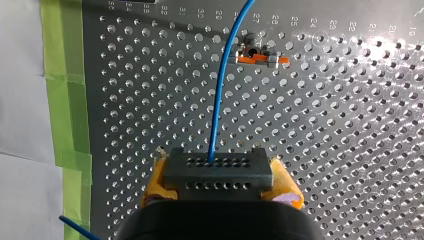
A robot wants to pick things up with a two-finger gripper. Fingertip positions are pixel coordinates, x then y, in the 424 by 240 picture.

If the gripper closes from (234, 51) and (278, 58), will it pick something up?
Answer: No

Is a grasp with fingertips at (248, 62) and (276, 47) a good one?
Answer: No

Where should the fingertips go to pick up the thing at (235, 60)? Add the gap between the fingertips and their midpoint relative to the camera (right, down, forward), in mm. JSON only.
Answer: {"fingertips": [[254, 77], [258, 31]], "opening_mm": 30, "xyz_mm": [29, -49, 202]}

